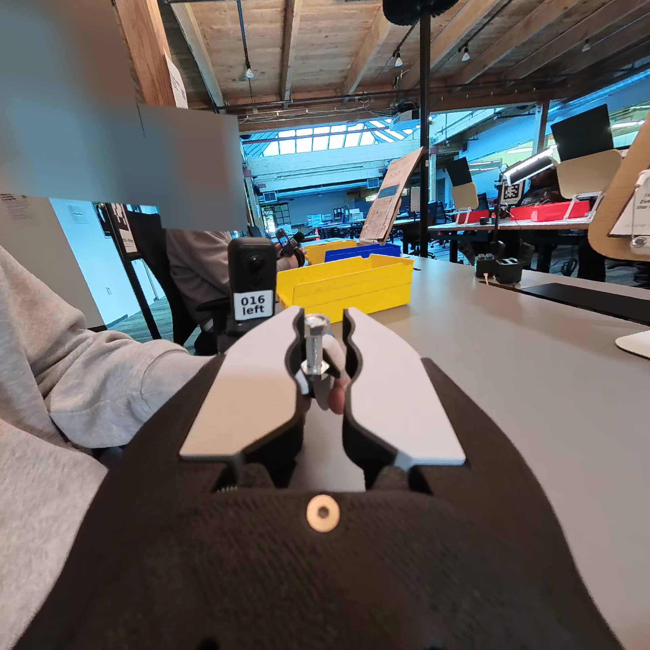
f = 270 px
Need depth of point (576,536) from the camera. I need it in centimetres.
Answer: 18 cm
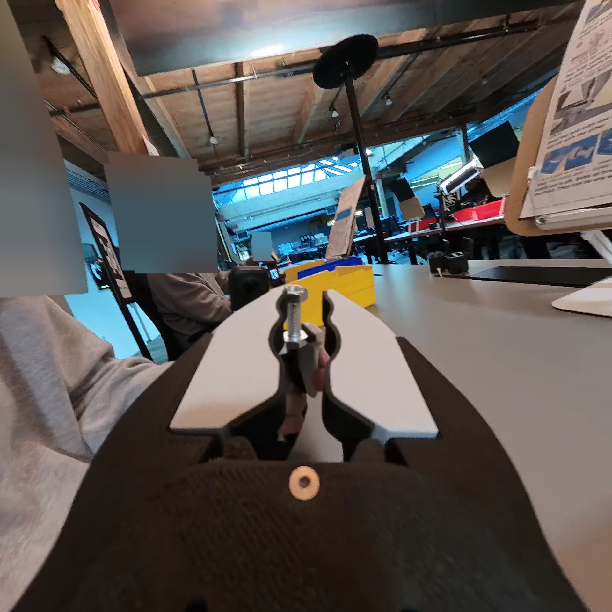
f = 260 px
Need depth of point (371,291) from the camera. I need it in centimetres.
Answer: 67 cm
